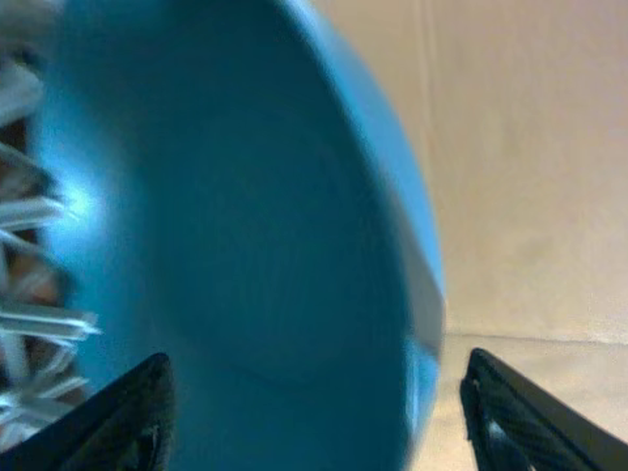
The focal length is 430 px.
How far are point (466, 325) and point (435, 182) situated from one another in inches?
5.92

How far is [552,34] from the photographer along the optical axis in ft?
1.161

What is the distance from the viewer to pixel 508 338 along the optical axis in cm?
42.0

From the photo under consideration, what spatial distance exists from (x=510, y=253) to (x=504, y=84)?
15.5 centimetres

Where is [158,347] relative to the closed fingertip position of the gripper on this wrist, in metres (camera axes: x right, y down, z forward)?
(-0.075, 0.021, 0.113)

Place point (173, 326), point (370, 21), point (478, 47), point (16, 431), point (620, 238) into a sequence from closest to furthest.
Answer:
point (173, 326) → point (16, 431) → point (620, 238) → point (478, 47) → point (370, 21)

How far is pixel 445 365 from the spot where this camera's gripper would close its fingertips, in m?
0.405

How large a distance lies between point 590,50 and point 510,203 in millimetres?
138

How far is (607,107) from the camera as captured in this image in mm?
344

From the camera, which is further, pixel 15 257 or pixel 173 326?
pixel 15 257

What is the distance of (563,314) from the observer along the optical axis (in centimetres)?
38.9

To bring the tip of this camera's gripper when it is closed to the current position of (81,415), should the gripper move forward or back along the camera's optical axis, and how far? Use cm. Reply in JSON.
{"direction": "back", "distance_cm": 3.1}

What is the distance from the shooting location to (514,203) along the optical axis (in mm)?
392

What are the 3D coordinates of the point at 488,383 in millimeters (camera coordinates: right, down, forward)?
(32, 27, 77)

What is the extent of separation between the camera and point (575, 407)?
0.400 metres

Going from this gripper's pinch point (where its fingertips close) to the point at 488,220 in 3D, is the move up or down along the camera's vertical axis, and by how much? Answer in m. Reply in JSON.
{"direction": "up", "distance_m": 0.049}

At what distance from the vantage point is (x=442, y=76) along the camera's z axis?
405 millimetres

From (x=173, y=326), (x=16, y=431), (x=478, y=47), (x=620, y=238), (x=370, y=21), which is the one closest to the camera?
(x=173, y=326)

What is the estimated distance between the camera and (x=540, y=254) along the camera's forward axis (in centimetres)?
38.9

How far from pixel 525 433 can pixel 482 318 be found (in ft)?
1.284

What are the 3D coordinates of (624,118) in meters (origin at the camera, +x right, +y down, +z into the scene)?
(0.250, -0.094, 0.340)

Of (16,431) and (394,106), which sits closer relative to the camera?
(16,431)

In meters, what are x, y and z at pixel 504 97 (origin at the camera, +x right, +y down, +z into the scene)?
(0.171, -0.124, 0.381)

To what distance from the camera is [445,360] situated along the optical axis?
0.458 metres

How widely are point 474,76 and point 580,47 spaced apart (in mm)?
84

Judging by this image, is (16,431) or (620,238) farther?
(620,238)

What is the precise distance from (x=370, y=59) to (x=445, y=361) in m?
0.329
